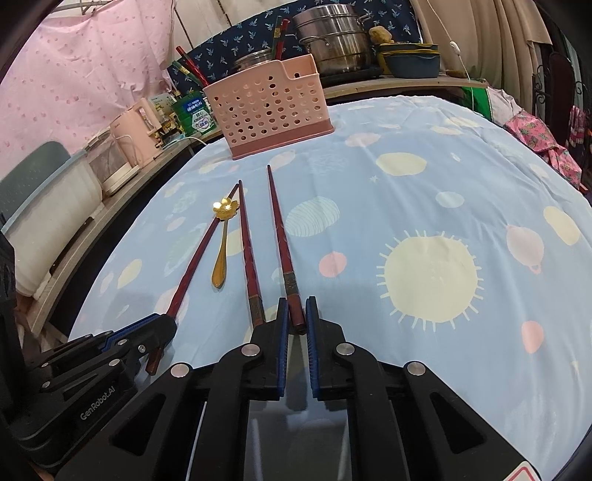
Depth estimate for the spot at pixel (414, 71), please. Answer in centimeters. The camera is 54.4 centimeters from the spot at pixel (414, 71).
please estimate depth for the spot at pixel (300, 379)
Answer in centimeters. It's about 10.0 centimeters away.
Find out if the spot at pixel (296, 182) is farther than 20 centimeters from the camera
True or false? true
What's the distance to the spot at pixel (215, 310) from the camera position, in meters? 0.148 meters from the camera.
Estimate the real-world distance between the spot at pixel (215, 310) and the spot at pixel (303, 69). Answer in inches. Straight line: 15.5 inches.
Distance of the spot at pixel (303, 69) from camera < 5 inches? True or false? false
